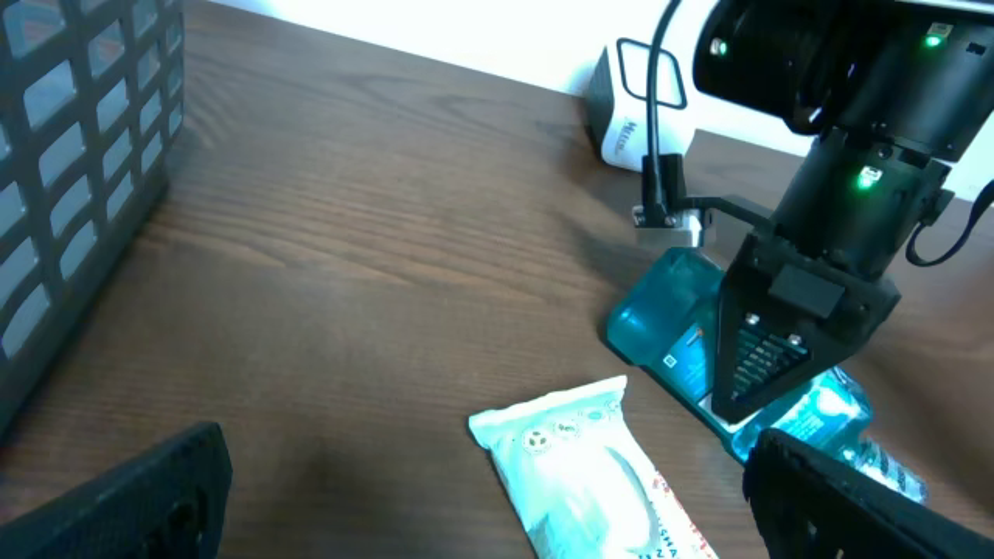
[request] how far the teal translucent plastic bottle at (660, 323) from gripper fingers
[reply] Approximately 0.221 m.
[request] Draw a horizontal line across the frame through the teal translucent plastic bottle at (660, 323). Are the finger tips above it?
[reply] No.
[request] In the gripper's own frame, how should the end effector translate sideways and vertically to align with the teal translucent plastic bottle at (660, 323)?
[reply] Right 0.094 m, down 0.080 m.
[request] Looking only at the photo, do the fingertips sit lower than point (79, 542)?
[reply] No.
